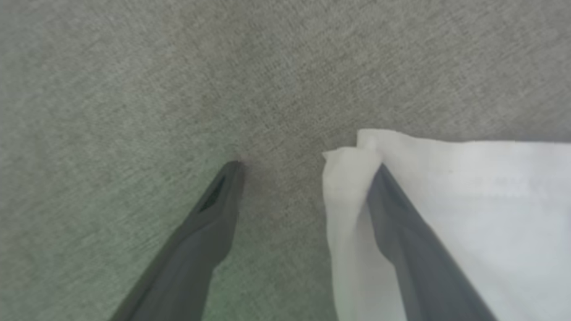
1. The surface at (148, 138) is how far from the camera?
9.8 centimeters.
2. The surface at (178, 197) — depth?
10.0 centimeters.
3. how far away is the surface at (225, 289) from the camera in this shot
10.1 centimeters.
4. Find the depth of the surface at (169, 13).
9.2 centimeters.
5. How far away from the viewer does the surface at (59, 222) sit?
10.2 centimeters.
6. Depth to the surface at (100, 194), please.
10.0 centimeters.
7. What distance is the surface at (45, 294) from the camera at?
10.5 centimeters.
